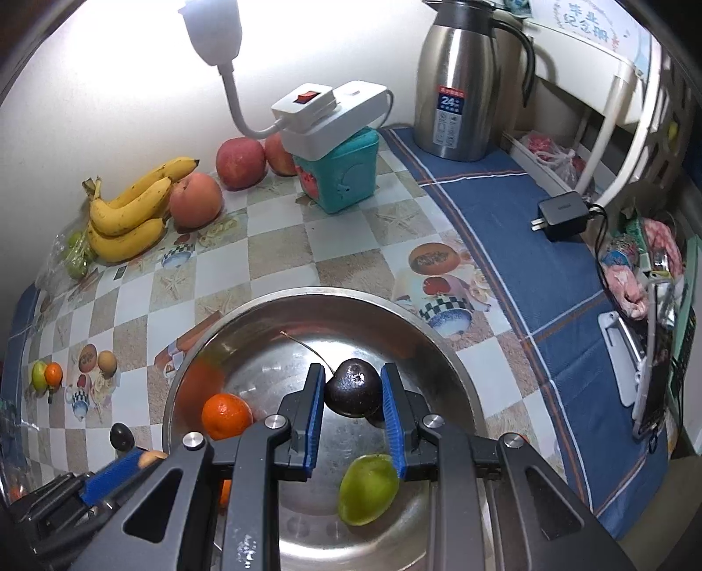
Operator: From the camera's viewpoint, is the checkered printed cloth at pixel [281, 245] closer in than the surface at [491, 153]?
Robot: Yes
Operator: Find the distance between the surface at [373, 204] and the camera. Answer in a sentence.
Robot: From the lens, the surface at [373, 204] is about 0.298 m away.
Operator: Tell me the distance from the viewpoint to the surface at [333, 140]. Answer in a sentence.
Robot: The depth of the surface at [333, 140] is 0.210 m.
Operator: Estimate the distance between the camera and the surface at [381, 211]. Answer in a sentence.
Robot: The camera sees the surface at [381, 211] at a depth of 0.292 m.
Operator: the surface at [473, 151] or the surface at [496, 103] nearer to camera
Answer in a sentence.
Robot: For the surface at [473, 151] versus the surface at [496, 103], closer to the camera is the surface at [496, 103].
